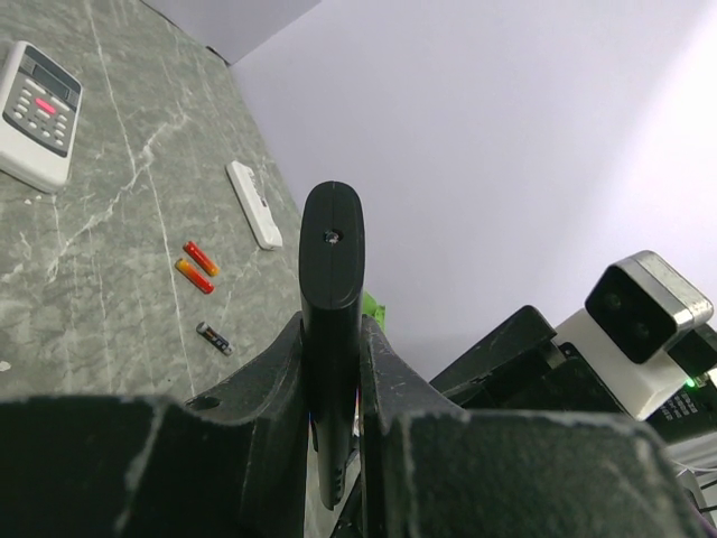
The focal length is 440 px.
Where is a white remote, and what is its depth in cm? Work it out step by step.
Position in the image: (267, 234)
Edge pixels: (235, 161), (273, 248)
Apparent span = √((273 - 235)² + (248 - 161)²) = 95 px
Real span ≈ 13.1 cm
Distance from the camera = focal length · real span / apparent span = 440 · 13.1 / 95 = 60.7 cm
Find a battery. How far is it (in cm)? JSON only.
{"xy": [210, 335], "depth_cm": 39.9}
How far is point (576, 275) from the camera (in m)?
0.74
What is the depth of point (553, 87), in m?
0.73
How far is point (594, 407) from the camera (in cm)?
21.5
